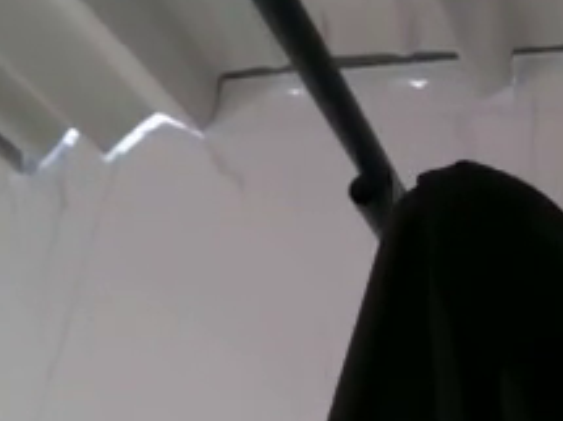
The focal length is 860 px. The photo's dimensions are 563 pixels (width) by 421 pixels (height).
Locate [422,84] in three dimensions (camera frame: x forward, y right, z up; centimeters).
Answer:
(149.5, 25.5, 22.2)

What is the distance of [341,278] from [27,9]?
655 millimetres

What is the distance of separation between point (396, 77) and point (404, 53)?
4.5 centimetres

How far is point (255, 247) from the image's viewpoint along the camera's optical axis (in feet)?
4.791

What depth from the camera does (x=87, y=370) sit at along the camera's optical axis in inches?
57.95

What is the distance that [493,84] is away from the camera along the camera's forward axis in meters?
1.417

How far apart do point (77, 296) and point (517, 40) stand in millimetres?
887

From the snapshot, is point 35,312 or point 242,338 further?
point 35,312

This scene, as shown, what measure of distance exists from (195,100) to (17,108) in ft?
1.044

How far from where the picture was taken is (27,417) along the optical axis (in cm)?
147.3

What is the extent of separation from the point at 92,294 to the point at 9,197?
1.046ft

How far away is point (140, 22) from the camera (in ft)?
4.735

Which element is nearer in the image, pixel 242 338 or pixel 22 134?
pixel 242 338

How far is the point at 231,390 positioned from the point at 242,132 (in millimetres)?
492

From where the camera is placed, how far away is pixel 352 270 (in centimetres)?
136.0

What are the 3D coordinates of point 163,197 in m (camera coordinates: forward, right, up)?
(1.584, -0.207, 0.023)

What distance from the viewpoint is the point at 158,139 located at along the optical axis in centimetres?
165.2

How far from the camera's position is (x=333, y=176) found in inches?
57.29

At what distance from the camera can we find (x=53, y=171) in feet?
5.617

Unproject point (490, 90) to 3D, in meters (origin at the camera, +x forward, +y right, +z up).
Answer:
(1.423, 0.360, 0.205)
